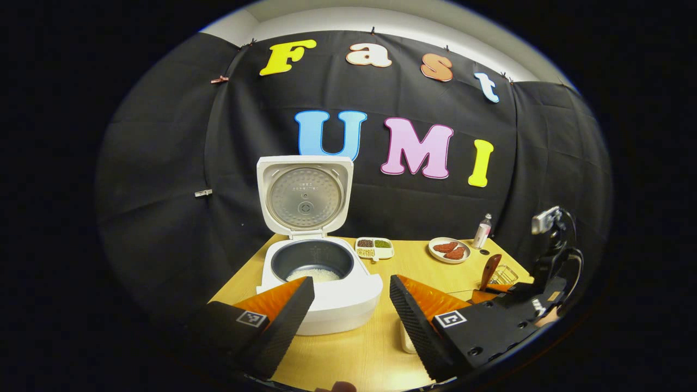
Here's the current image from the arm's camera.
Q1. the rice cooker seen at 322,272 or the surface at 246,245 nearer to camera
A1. The rice cooker seen at 322,272

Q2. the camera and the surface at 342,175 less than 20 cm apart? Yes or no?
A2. No

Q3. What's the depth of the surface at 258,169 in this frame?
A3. 36.4 cm

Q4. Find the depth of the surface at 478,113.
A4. 67.2 cm

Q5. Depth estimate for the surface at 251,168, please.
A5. 75.4 cm

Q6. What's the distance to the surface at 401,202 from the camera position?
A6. 81.2 cm

